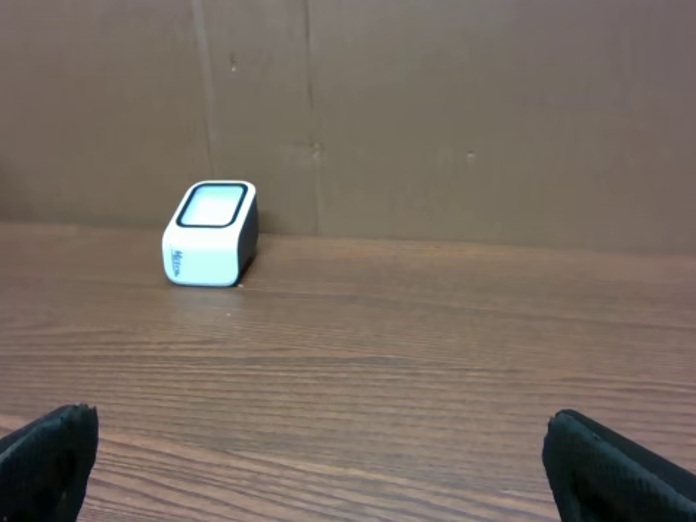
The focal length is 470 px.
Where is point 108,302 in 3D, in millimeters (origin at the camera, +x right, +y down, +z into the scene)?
(-262, 45, 499)

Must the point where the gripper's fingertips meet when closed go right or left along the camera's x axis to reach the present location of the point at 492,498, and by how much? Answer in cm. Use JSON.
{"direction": "right", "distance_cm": 9.1}

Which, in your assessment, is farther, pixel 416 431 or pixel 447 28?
pixel 447 28

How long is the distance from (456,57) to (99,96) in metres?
0.476

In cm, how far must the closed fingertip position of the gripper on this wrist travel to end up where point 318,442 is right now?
24.5

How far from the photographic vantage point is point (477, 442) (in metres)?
0.321

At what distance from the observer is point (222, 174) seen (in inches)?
25.31

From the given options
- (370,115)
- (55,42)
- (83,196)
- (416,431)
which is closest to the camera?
(416,431)

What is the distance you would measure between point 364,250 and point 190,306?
0.229m

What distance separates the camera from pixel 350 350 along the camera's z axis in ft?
1.367

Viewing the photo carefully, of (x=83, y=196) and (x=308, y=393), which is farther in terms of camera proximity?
(x=83, y=196)

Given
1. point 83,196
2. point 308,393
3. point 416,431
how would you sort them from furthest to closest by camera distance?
point 83,196 → point 308,393 → point 416,431

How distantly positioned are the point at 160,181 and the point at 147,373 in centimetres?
36.1

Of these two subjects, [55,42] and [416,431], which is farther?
[55,42]

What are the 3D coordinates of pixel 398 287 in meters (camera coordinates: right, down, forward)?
(0.054, 0.029, 0.515)

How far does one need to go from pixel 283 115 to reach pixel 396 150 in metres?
0.150

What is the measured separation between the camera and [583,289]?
19.82 inches

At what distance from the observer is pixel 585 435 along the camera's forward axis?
0.084m

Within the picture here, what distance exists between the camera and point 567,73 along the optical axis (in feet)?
1.692

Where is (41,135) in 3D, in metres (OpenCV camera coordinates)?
(-0.460, -0.188, 0.675)

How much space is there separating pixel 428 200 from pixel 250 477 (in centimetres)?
40.9

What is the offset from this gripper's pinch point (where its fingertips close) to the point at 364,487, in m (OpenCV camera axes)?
(0.016, 0.105, 0.195)

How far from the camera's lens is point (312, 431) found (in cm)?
33.2

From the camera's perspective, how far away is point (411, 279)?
0.532 metres

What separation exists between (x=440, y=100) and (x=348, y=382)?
0.348m

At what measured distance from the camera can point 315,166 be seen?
2.008 feet

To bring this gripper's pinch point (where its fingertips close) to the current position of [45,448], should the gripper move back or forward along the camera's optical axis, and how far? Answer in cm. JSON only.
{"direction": "back", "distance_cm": 1.8}
